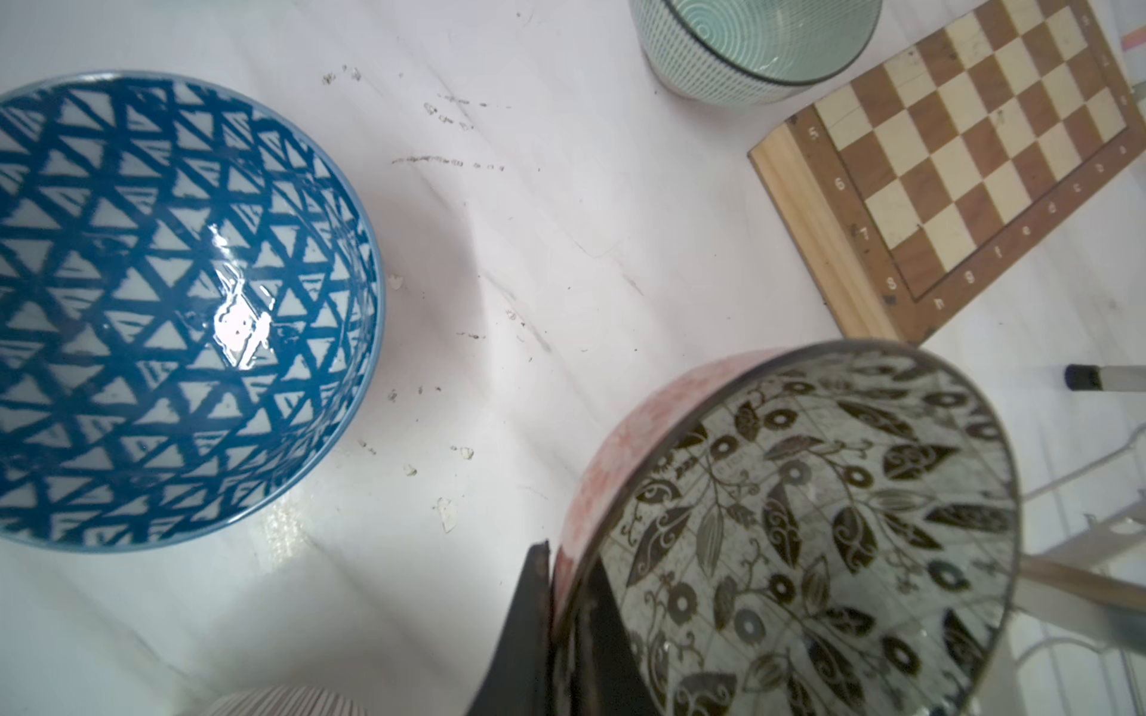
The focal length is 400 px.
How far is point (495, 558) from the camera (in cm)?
17.2
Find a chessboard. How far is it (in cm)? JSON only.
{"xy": [937, 165], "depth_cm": 20.5}
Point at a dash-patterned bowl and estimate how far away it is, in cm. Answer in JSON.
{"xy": [193, 309], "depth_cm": 14.7}
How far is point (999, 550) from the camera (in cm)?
9.6
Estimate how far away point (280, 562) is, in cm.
15.5
